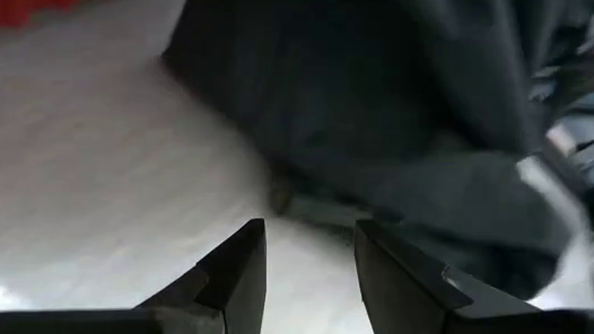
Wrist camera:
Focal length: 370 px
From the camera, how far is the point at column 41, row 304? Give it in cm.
Approximately 15.5 centimeters.

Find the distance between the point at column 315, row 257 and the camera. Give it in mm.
Approximately 258 millimeters.

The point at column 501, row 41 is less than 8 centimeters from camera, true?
Nope.

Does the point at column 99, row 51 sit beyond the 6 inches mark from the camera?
Yep.

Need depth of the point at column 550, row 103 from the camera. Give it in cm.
Approximately 35.0 centimeters.

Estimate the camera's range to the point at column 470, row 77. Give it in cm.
Approximately 20.7 centimeters.

